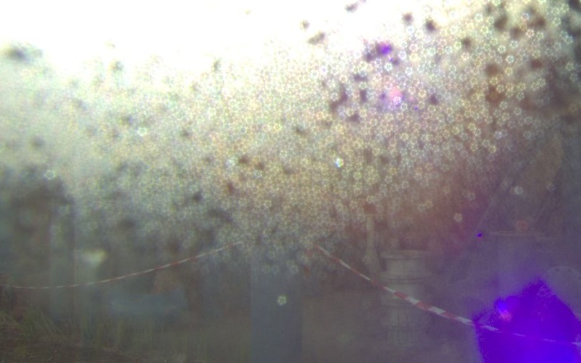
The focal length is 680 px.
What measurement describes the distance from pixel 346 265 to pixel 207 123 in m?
8.04

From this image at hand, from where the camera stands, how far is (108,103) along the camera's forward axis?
13.6 m

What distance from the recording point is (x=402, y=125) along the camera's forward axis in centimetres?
2068

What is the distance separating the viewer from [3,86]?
39.8 feet

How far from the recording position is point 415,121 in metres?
20.5

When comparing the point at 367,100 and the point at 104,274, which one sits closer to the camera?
the point at 104,274

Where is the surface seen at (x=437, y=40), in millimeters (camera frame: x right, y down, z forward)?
(3490, -3237, 15934)

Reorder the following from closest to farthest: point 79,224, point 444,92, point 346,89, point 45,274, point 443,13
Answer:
point 79,224 → point 45,274 → point 443,13 → point 346,89 → point 444,92

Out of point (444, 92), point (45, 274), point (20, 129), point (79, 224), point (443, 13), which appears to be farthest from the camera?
point (444, 92)

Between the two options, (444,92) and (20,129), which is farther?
(444,92)

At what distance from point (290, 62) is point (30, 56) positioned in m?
7.81

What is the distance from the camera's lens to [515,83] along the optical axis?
18462mm

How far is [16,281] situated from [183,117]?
7.89 metres

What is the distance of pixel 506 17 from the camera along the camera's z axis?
13.7m

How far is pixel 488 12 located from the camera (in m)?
13.0

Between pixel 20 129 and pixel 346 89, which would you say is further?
pixel 346 89

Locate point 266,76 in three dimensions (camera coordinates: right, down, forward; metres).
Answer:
(-0.68, -3.15, 21.76)

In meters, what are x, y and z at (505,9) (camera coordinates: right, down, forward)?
(4.19, -3.25, 12.80)

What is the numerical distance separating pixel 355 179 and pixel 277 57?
3.91 m

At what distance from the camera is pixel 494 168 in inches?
743

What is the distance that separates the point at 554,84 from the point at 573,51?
2308mm

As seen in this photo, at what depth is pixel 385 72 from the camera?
64.7 ft

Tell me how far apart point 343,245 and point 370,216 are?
0.73 metres
